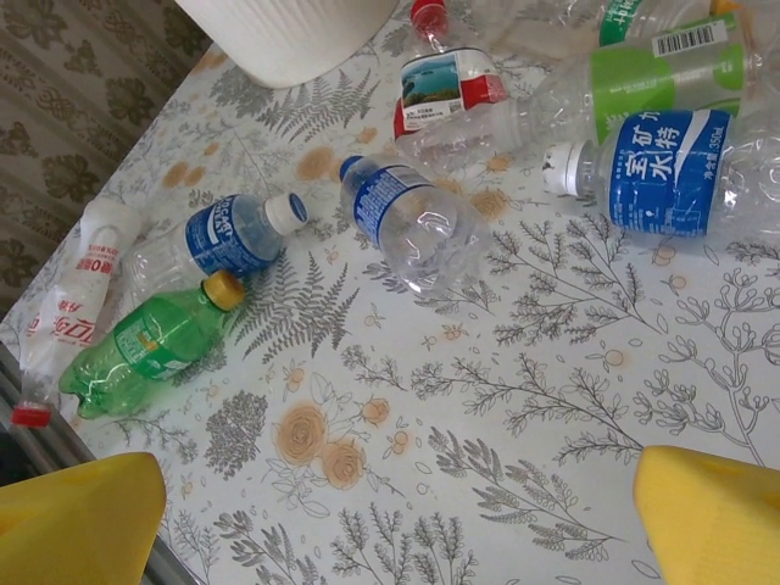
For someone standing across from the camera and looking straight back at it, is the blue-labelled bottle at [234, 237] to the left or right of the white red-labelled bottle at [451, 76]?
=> Right
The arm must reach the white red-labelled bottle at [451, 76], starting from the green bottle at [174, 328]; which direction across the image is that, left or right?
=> Right
